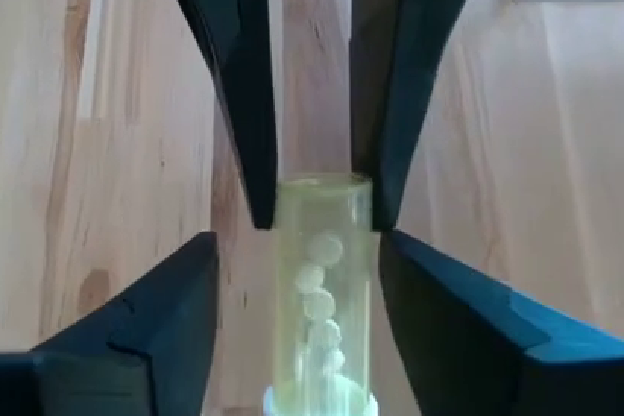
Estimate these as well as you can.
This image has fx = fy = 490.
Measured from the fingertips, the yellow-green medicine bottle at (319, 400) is 1.2 in away.
